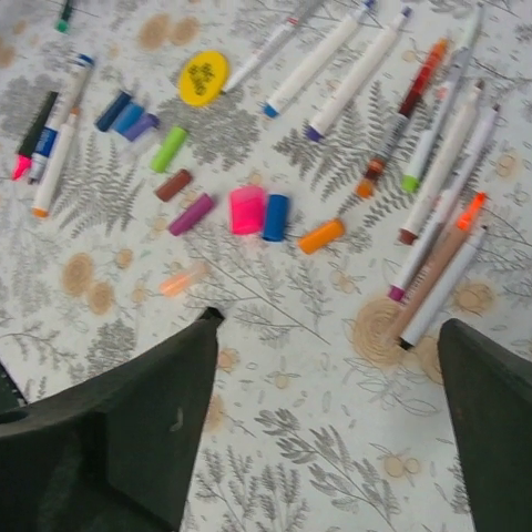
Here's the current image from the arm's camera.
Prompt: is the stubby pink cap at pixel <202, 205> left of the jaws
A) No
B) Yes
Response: B) Yes

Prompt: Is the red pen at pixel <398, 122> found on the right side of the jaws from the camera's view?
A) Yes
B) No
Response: A) Yes

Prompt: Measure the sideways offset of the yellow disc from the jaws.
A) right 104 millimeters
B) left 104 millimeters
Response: B) left 104 millimeters

